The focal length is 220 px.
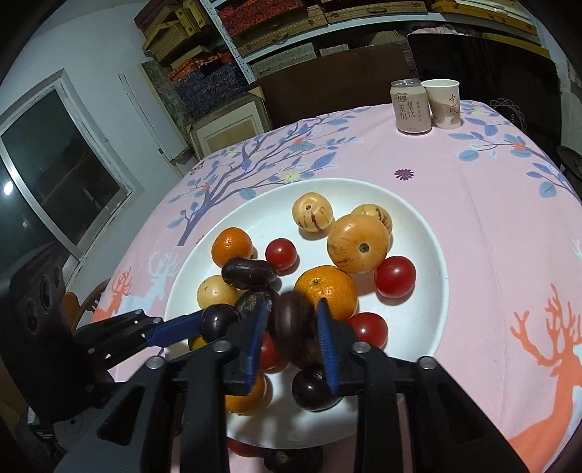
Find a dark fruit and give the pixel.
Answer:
(291,460)

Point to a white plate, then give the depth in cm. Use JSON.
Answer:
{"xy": [426, 255], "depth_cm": 14.7}

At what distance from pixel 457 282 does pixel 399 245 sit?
0.200 feet

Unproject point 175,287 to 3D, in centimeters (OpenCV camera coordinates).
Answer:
(-13.0, 4.4, 22.1)

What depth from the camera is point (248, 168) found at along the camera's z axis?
443 millimetres

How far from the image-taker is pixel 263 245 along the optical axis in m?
0.252

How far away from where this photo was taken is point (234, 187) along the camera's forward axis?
0.401 metres

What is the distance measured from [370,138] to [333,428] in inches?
15.73

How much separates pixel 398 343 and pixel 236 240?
17.2cm

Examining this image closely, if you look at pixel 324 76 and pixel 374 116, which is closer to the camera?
pixel 374 116

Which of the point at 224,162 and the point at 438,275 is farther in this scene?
the point at 224,162

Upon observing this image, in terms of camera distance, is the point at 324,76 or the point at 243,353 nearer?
the point at 243,353

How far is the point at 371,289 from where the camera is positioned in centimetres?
17.0

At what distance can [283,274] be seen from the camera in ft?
0.714

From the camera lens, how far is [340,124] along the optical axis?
415mm

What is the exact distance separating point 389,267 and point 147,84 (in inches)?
71.70

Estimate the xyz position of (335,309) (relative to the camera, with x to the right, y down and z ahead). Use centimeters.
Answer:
(2.8, 3.9, 13.9)

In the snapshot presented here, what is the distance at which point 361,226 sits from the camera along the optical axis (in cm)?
14.2

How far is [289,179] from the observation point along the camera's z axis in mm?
344
